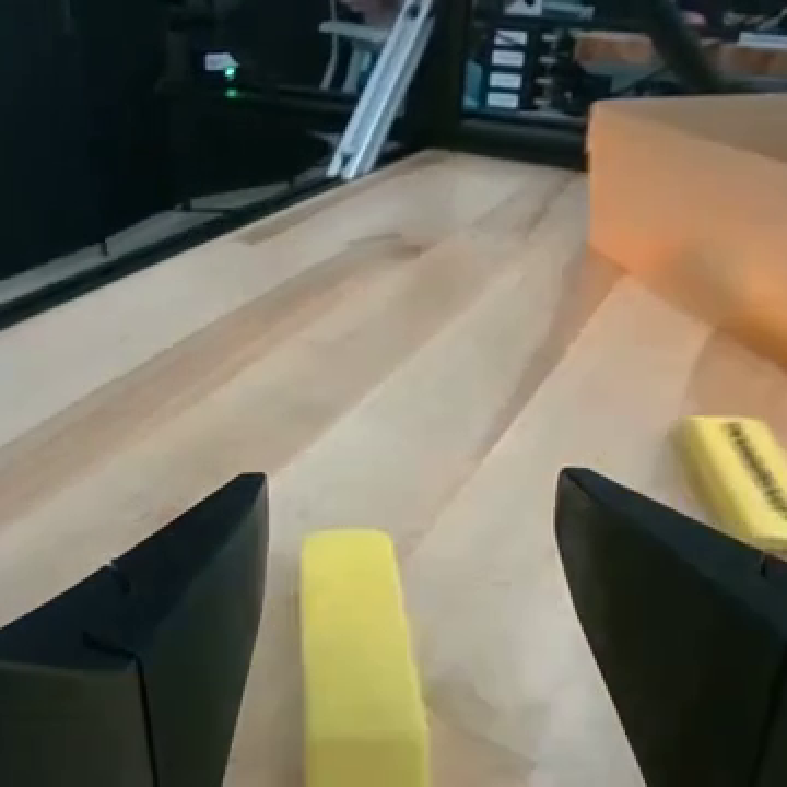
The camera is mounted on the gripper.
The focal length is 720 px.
Input: What distance is the yellow block at (363,652) from the robot's fingertips, in centimeters? Roughly is fine. Reply in plain English.
Output: Roughly 4 cm.
